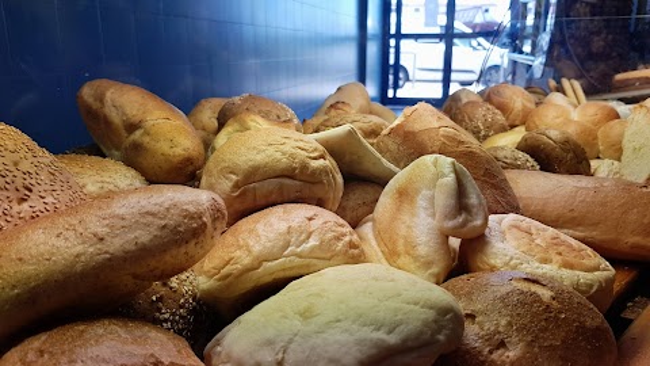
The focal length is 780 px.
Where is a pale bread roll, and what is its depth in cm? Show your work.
Position in the image: (272, 254)
Opposite edges: (199, 285), (348, 224)
Apparent size = √((348 − 199)² + (285 − 224)²) = 161 px
True size ≈ 10.5 cm
Distance from the camera = focal length × true size / apparent size = 780 × 10.5 / 161 = 50.9 cm
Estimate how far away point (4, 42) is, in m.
0.68
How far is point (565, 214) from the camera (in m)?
0.68
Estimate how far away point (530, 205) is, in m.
0.69
